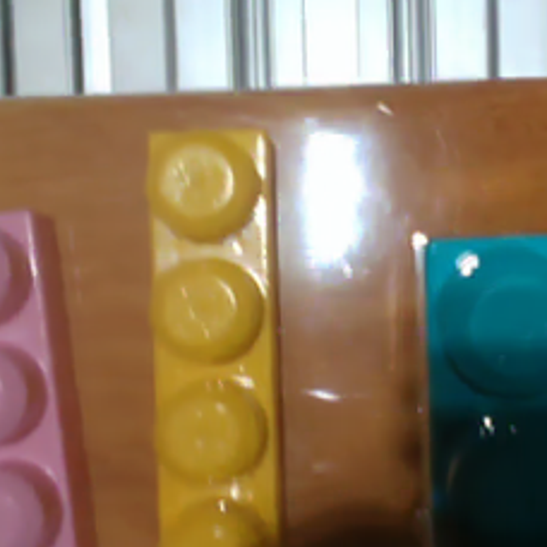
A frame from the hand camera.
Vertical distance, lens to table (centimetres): 30
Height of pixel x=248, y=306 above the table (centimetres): 3
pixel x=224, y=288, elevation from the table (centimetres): 4
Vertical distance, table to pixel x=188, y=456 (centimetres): 4
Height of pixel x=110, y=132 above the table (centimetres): 0
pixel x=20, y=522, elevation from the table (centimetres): 4
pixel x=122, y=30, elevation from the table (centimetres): 0
